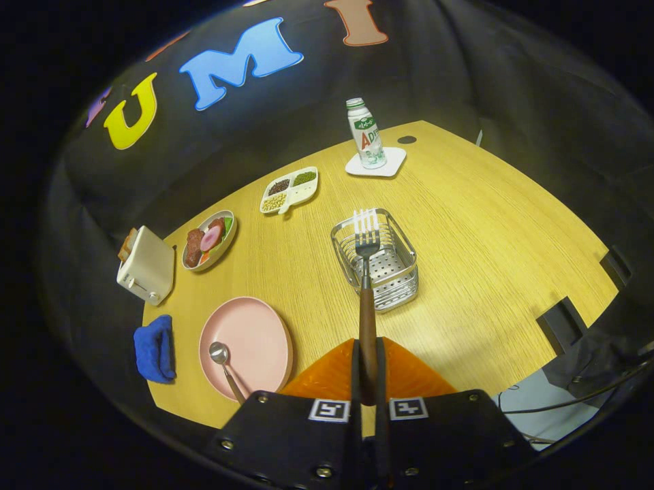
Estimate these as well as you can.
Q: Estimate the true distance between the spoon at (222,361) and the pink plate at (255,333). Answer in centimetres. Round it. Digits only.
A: 9
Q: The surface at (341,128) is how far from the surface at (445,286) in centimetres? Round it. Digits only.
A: 69
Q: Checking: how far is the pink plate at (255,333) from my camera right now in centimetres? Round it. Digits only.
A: 32
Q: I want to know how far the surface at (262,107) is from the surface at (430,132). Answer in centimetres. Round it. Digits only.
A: 57
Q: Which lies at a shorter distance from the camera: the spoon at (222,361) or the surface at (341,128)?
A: spoon at (222,361)
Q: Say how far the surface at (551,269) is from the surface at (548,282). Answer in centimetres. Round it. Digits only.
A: 3
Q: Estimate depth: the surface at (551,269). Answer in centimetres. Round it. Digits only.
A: 19
